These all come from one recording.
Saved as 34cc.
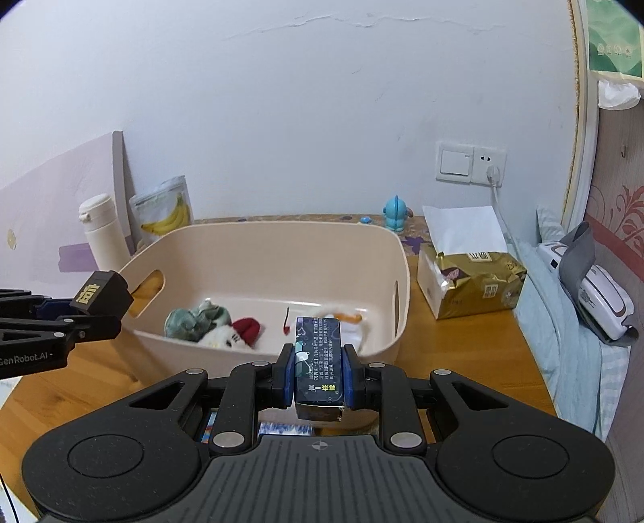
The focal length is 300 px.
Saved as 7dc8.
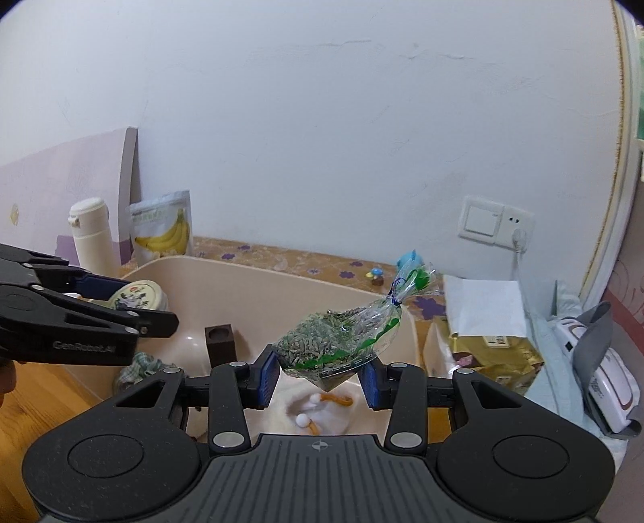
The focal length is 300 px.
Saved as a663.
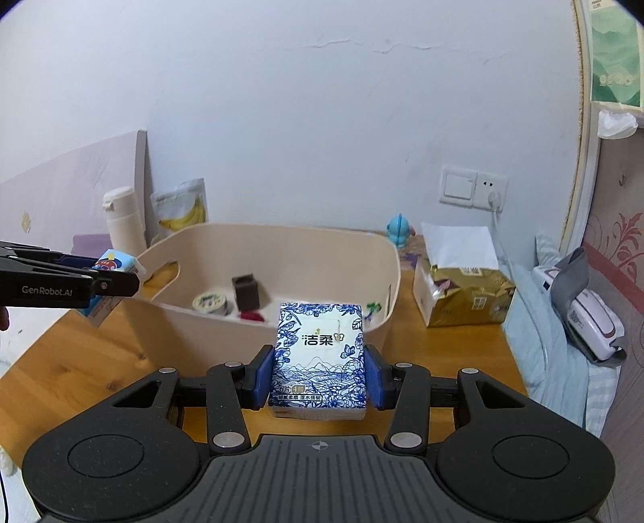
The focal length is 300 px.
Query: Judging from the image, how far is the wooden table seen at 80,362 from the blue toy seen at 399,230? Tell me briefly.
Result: About 624 millimetres.
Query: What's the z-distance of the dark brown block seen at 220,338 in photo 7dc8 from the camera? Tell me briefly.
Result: About 321 millimetres.
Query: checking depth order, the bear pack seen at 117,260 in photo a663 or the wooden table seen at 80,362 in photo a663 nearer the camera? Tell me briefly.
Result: The bear pack is the nearer one.
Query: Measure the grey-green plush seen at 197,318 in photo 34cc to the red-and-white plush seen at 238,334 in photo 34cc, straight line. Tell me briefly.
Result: It comes to 49 millimetres.
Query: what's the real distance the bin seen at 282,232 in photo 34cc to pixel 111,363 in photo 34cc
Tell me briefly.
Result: My estimate is 294 millimetres.
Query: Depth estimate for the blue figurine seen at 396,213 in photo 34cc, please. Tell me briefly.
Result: Close to 570 millimetres.
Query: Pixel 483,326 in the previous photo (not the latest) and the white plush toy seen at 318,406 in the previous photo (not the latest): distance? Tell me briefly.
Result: Best guess: 224 millimetres.
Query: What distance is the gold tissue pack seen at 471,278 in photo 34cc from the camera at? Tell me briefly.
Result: The camera is 334 millimetres from the gold tissue pack seen at 471,278 in photo 34cc.
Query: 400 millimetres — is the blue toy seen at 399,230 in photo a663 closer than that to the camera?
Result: no
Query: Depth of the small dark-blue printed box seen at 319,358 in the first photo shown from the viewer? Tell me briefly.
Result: Somewhere near 121 millimetres.
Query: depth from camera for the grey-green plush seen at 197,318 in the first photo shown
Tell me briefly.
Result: Its depth is about 311 millimetres.
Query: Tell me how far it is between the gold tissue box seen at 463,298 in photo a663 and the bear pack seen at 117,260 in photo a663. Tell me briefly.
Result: 394 millimetres
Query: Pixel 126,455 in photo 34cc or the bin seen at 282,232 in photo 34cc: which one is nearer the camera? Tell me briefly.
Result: The nearer one is pixel 126,455 in photo 34cc.
